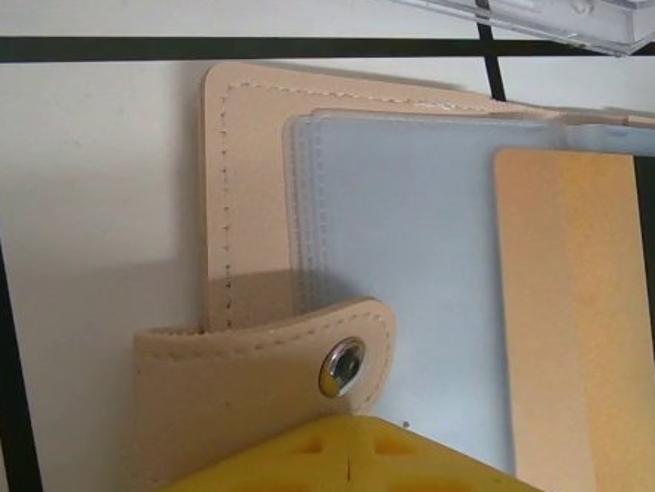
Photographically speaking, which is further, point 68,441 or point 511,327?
point 511,327

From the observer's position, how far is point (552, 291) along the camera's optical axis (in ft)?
0.371

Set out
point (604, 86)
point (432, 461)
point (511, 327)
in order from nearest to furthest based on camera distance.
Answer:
point (432, 461) → point (511, 327) → point (604, 86)

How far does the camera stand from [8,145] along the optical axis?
83 mm

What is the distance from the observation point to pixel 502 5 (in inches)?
5.04

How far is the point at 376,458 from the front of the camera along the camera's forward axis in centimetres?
7.7

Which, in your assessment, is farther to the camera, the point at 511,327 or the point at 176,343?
the point at 511,327

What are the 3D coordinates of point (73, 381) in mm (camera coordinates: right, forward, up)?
(-36, 84, -19)

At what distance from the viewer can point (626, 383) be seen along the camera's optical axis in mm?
118

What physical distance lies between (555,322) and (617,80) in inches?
2.77

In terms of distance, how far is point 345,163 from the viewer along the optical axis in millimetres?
101

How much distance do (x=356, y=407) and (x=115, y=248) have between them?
0.044 m

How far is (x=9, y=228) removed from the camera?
0.270 ft

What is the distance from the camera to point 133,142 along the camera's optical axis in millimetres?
90

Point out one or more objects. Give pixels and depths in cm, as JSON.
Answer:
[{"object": "white-tiled tabletop", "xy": [78, 244], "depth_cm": 8.6}, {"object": "card holder", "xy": [251, 198], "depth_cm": 9.3}, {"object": "credit card", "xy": [602, 362], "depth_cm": 11.6}]

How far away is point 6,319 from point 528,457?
0.091 meters

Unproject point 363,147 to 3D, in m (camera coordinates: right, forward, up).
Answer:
(0.006, 0.103, 0.018)
